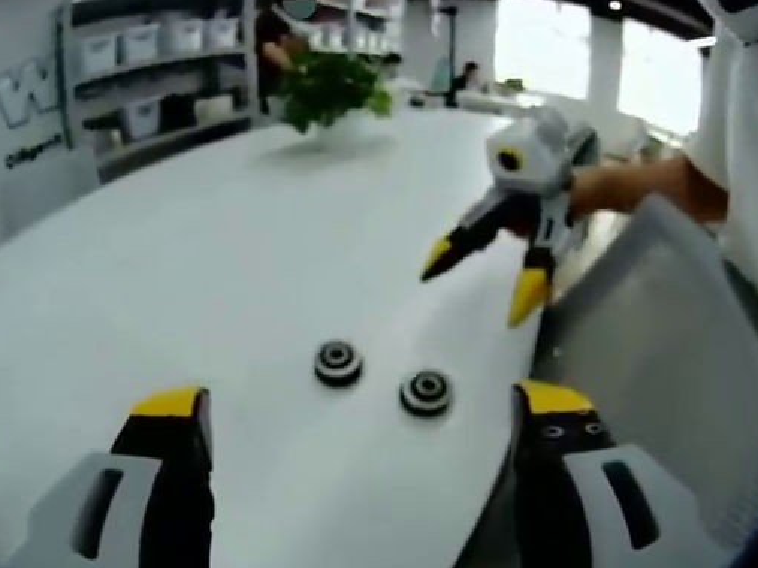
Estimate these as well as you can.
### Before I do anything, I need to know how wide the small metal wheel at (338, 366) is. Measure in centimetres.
4.1

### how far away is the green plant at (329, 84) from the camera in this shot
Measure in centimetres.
74.9

